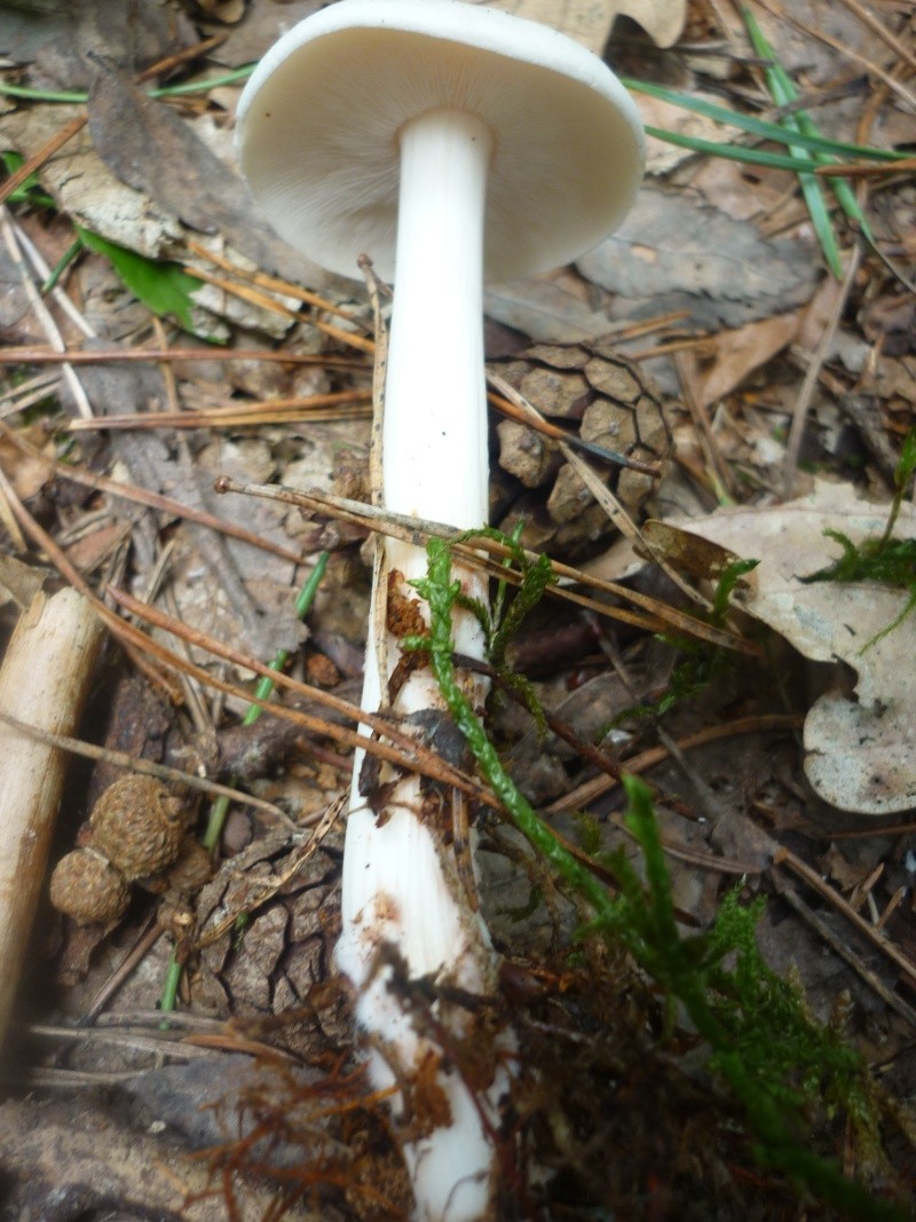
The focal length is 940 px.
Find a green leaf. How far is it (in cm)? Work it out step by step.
Position in the image: (149, 277)
Opposite edges: (77, 227), (190, 307)
Span in the image = sqrt((190 - 77)**2 + (307 - 227)**2) = 138 px
Real span ~ 2.9 cm
Distance = focal length * real span / span in the image = 940 * 2.9 / 138 = 19.8 cm
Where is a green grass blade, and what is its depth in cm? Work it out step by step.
Position in the image: (760, 124)
Opposite edges: (621, 79), (901, 158)
Span in the image = sqrt((901 - 621)**2 + (158 - 79)**2) = 291 px
Real span ~ 6.6 cm
Distance = focal length * real span / span in the image = 940 * 6.6 / 291 = 21.3 cm
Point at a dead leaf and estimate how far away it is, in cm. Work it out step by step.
Position in the image: (699, 266)
Opposite edges: (584, 255), (813, 280)
Span in the image = sqrt((813 - 584)**2 + (280 - 255)**2) = 230 px
Real span ~ 5.3 cm
Distance = focal length * real span / span in the image = 940 * 5.3 / 230 = 21.7 cm
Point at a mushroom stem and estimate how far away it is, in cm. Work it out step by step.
Position in the image: (440, 326)
Opposite edges: (421, 568), (443, 110)
Span in the image = sqrt((443 - 421)**2 + (568 - 110)**2) = 459 px
Real span ~ 7.6 cm
Distance = focal length * real span / span in the image = 940 * 7.6 / 459 = 15.6 cm
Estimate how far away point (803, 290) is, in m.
0.214
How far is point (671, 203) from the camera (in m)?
0.216
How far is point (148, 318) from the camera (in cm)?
20.0
